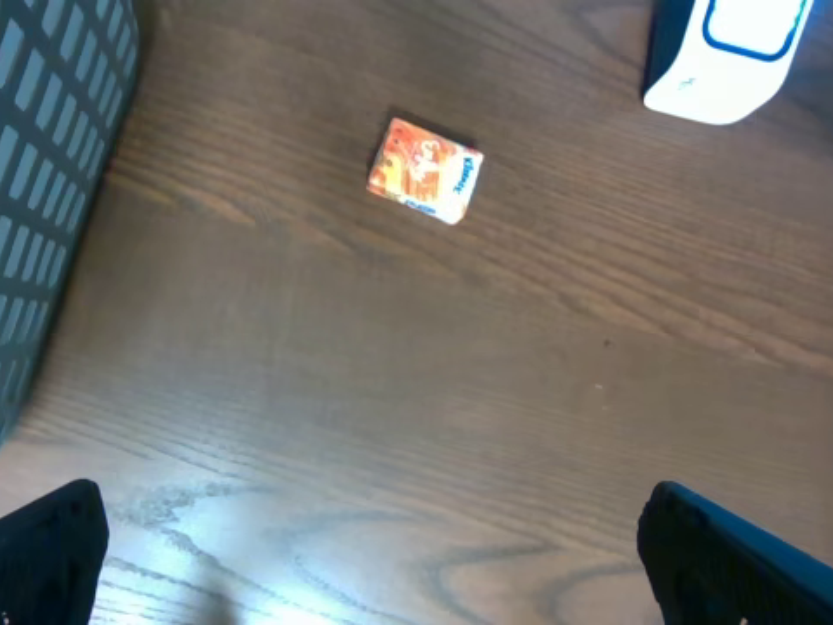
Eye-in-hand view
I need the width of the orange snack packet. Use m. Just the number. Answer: 0.076
